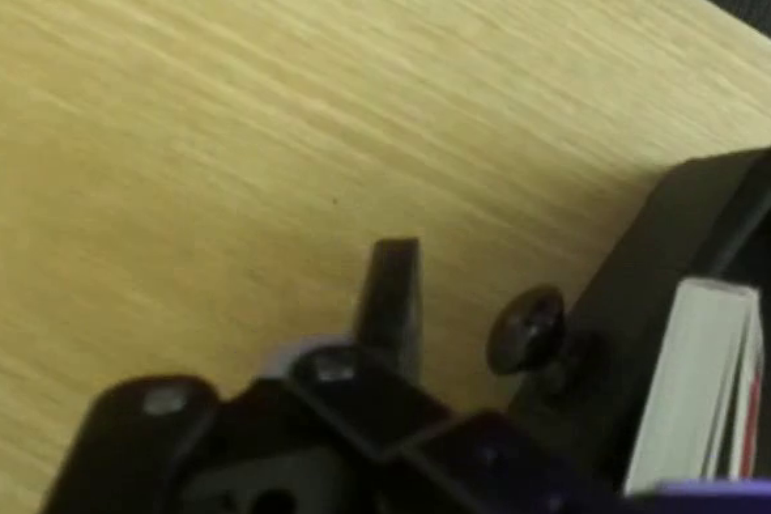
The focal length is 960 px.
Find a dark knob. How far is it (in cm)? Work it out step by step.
Pixel: (528, 332)
Endpoints: (526, 291), (526, 370)
Apparent span = 370 - 291 = 79 px
Real span: about 1.8 cm
Distance from the camera = focal length * real span / apparent span = 960 * 1.8 / 79 = 21.9 cm
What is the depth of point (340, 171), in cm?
24.6
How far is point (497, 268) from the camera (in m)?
0.25
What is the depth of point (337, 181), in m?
0.25
